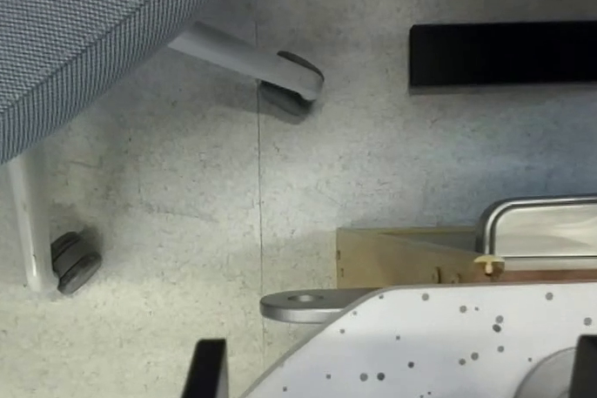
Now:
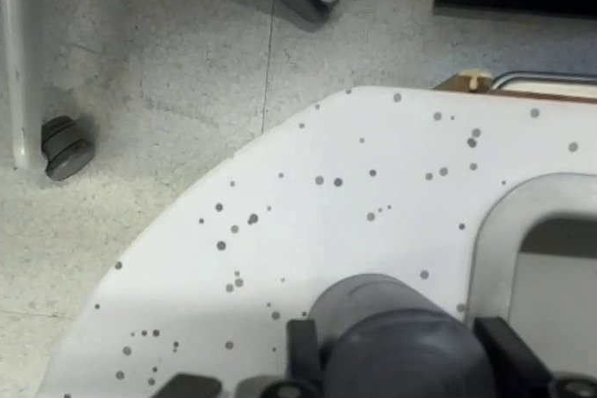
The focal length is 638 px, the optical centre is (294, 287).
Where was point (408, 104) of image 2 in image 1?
[436, 301]
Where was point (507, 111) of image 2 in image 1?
[524, 297]
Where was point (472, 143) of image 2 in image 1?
[496, 328]
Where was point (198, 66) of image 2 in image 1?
[192, 168]
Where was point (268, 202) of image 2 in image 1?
out of view
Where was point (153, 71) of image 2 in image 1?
[149, 178]
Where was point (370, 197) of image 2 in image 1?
[411, 386]
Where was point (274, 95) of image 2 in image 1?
[268, 186]
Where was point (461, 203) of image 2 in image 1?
[494, 382]
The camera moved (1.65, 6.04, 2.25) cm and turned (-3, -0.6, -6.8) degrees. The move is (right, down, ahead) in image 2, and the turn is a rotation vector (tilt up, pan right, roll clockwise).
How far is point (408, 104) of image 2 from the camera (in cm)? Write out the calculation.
Match in image 1: (436, 301)
Lens distortion: small
Corrected for the turn = (436, 301) rotated by (3, 0.6, 6.8) degrees = (442, 285)
Parallax in y = 285 - 104 = 181 px
Pixels from centre = 285 - 287 = -2 px
Depth = (focal length · move down - pixels from centre · move ahead) / parallax = (638 · 6.04 - (-2) · 2.25) / 181 = (3853.52 - (-4.5)) / 181 = 3858.02 / 181 = 21.3 cm
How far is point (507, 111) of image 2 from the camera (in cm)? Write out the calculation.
Match in image 1: (524, 297)
Lens distortion: small
Corrected for the turn = (524, 297) rotated by (3, 0.6, 6.8) degrees = (531, 291)
Parallax in y = 291 - 111 = 180 px
Pixels from centre = 291 - 287 = 4 px
Depth = (focal length · move down - pixels from centre · move ahead) / parallax = (638 · 6.04 - 4 · 2.25) / 180 = (3853.52 - 9) / 180 = 3844.52 / 180 = 21.4 cm
